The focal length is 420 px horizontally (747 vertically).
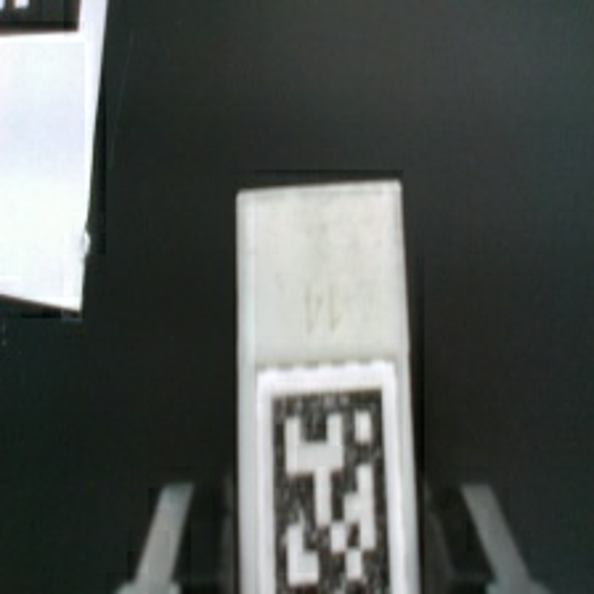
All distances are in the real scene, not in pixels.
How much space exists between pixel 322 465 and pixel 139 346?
8.1 centimetres

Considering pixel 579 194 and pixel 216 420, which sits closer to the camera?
pixel 579 194

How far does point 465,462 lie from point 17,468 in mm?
137

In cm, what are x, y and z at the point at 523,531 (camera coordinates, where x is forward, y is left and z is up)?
(9.2, -4.9, -3.0)

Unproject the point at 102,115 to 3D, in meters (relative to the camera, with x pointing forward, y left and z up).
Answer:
(0.135, 0.064, 0.032)

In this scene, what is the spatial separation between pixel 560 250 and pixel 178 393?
0.325 feet

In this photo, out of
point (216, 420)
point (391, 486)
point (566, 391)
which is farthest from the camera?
point (216, 420)

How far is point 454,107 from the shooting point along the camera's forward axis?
0.335ft

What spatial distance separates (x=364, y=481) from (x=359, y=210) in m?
0.028

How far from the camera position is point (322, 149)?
0.112 meters

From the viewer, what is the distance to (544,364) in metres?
0.093

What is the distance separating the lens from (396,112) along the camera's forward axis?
0.106 m

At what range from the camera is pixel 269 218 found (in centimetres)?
7.0

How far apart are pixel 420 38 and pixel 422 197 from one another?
2.3 cm

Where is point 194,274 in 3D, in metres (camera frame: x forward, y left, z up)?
(0.121, 0.031, 0.003)

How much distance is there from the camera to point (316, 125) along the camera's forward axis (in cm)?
11.3

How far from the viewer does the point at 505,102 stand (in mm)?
99

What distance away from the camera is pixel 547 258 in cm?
9.4

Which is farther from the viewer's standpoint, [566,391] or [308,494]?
[566,391]

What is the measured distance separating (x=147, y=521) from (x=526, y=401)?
3.98 inches

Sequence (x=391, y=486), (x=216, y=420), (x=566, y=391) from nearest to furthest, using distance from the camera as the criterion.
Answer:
(x=391, y=486) → (x=566, y=391) → (x=216, y=420)

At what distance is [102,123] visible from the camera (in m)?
0.134
